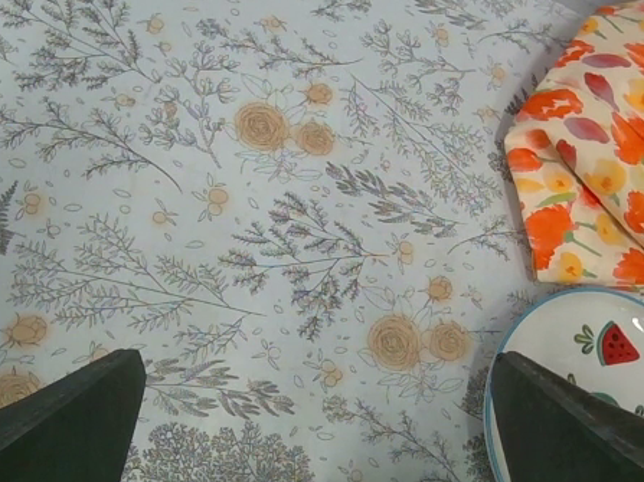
To move the fruit-printed plate at (589, 333) farther from the middle of the picture, which way would it have to go, left or right?
(1) left
(2) right
Answer: (2)
Which way should the fruit-printed plate at (589, 333) slide to get closer to the centre of the photo, right or left?
(1) right
(2) left
Answer: (2)
